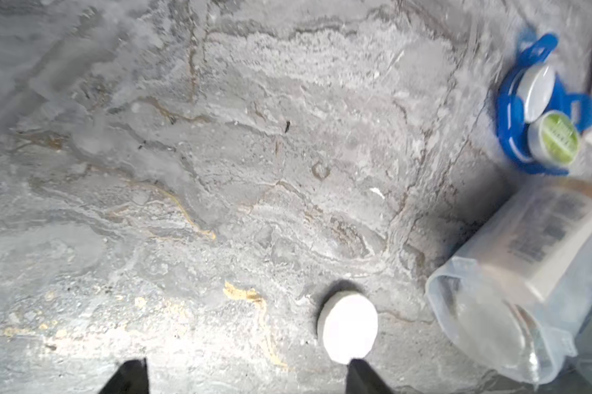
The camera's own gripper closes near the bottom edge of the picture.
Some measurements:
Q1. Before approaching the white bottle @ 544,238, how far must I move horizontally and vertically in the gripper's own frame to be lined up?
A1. right: 18.9 cm, down: 4.4 cm

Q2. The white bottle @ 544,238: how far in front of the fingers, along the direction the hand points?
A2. approx. 12.3 cm

